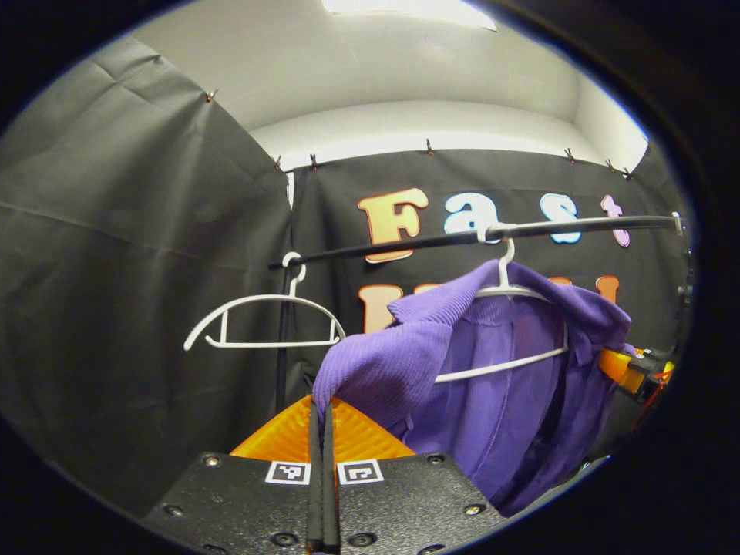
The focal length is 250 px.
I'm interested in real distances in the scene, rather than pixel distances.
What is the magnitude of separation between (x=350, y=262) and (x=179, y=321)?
0.635 metres

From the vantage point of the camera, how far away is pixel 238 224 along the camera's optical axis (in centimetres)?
63.0

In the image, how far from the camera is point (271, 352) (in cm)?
73.6

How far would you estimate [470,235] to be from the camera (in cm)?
28.8

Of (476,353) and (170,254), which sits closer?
(476,353)

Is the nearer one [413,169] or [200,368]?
[200,368]

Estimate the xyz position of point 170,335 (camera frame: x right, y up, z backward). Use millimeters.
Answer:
(-398, -138, -367)

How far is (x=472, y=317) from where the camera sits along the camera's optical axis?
0.814 feet

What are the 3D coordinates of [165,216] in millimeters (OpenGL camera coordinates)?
(-420, 151, -371)

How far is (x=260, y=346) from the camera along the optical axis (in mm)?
340

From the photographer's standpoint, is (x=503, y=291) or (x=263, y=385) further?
(x=263, y=385)

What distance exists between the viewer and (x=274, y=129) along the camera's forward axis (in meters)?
1.744

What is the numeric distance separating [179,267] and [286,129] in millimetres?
1986

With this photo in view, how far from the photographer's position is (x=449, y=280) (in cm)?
81.8

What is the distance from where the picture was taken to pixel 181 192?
412mm

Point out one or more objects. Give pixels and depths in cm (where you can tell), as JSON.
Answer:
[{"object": "black rail", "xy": [446, 239], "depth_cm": 30.4}, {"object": "white hanger", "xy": [508, 289]}, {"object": "bare hanger", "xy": [264, 324]}]

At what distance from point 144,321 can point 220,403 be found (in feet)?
1.036

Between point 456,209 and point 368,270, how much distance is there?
0.423 m
